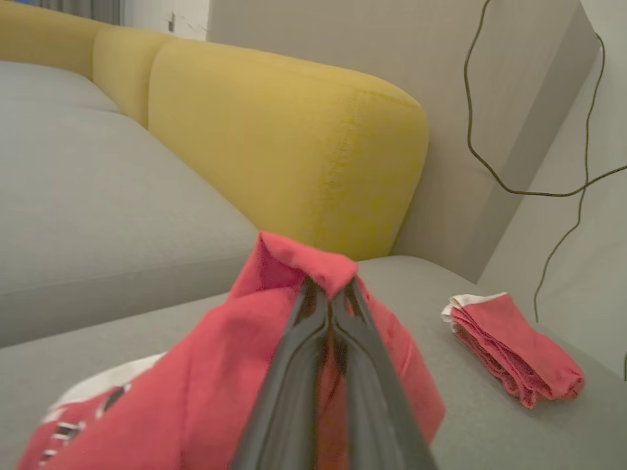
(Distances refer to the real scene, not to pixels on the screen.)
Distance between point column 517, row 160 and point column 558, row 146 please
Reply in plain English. Point column 517, row 160 and point column 558, row 146 sit about 19.6 centimetres from each other.
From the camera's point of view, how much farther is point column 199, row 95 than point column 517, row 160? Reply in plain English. Point column 199, row 95 is more remote from the camera than point column 517, row 160 by 27.6 centimetres.
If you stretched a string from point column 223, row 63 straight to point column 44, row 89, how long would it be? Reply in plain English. The direct distance between point column 223, row 63 and point column 44, row 89 works out to 103.0 centimetres.
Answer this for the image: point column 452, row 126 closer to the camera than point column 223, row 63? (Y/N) Y
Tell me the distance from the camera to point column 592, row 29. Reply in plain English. Point column 592, row 29 sits 62.0 centimetres from the camera.
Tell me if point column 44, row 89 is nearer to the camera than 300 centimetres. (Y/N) Y
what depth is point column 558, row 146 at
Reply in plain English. By my estimate, point column 558, row 146 is 76.0 centimetres from the camera.
